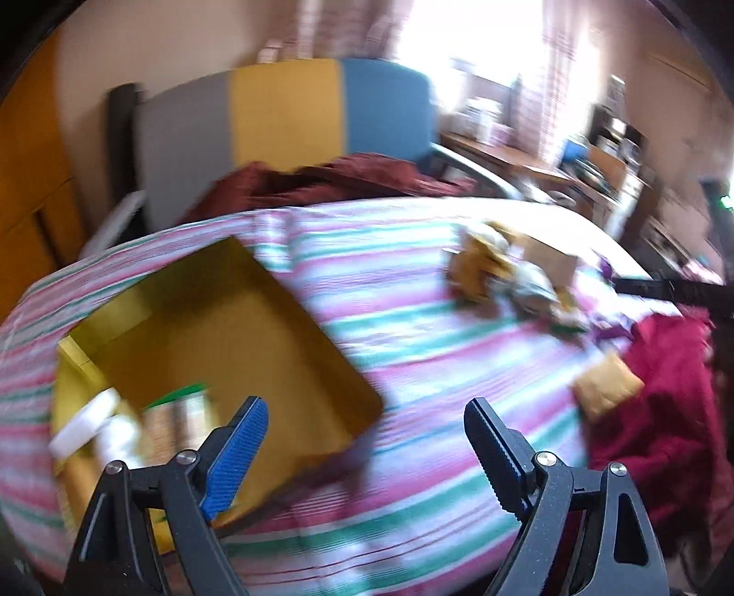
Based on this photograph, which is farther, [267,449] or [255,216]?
[255,216]

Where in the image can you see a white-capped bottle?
(106,426)

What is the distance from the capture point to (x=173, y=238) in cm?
39.8

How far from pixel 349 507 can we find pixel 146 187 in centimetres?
111.0

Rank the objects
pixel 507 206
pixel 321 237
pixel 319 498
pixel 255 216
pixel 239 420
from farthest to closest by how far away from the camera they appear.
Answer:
pixel 507 206
pixel 255 216
pixel 321 237
pixel 319 498
pixel 239 420

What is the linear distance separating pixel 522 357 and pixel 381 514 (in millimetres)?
208

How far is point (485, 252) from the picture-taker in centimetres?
29.3

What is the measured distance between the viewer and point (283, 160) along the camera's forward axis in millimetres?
820

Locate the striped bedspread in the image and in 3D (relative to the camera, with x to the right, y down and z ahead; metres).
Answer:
(413, 321), at (0.050, 0.001, 0.291)

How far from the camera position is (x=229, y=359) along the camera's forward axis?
0.806 feet

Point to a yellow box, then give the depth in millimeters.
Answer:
(239,330), 269 millimeters

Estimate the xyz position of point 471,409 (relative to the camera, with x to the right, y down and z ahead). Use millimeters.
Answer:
(42, 35, 102)

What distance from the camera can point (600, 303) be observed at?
346 millimetres

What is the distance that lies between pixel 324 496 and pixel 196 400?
12.7 cm

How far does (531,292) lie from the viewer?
0.953 ft

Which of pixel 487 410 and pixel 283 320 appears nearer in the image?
pixel 487 410

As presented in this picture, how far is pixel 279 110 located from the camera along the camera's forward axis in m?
0.711

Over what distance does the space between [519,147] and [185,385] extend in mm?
1800

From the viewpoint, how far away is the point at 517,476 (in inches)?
2.50

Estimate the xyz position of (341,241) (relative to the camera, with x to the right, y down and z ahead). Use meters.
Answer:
(-0.034, -0.113, 0.389)
